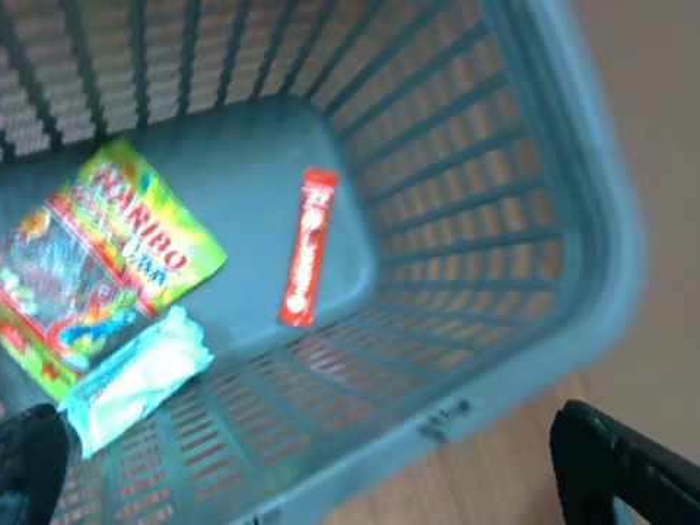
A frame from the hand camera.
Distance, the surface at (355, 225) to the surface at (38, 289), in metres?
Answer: around 0.283 metres
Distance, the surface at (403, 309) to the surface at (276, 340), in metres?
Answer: around 0.121 metres
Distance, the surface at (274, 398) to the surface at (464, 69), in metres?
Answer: around 0.253 metres
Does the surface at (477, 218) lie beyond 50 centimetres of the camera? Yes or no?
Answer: no
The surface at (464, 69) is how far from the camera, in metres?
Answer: around 0.324 metres
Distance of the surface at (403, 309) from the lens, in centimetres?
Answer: around 40.1 centimetres
